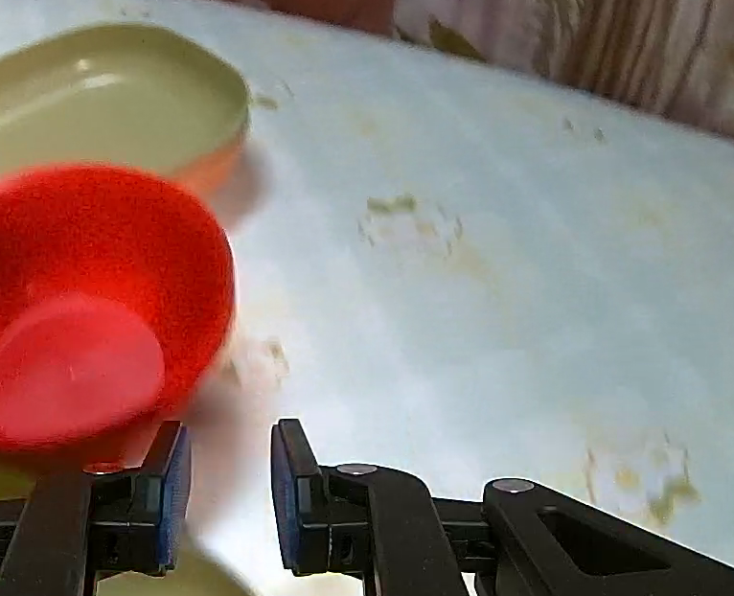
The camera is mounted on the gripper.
depth of the spot at pixel column 493, row 394: 0.271 m
range to the spot at pixel column 524, row 24: 0.509 m
depth reading for the spot at pixel column 650, row 334: 0.298 m
lens-to-spot at pixel column 367, row 209 distance: 0.337 m
range to the spot at pixel column 67, row 95: 0.359 m
which nearer the spot at pixel column 248, row 352 vs the spot at pixel column 422, row 527: the spot at pixel column 422, row 527
